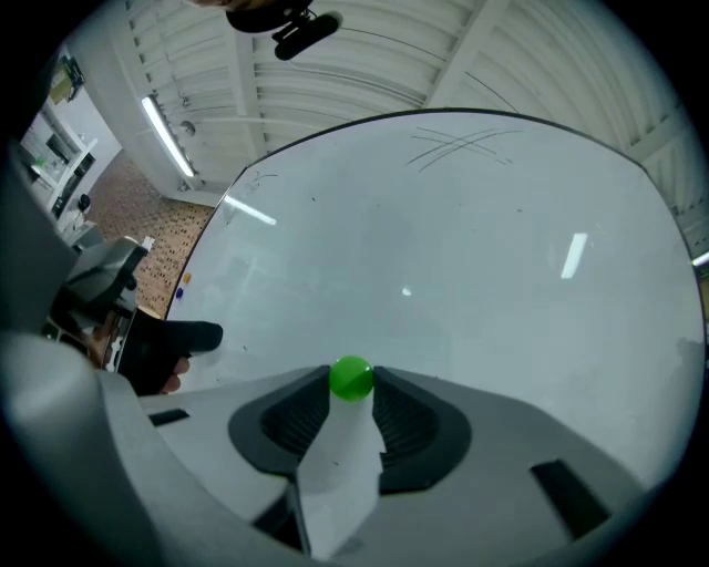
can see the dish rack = false
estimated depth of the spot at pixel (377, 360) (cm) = 12.0
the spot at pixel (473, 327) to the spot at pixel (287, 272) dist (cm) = 18.7
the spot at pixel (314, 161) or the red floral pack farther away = not found
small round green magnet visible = true
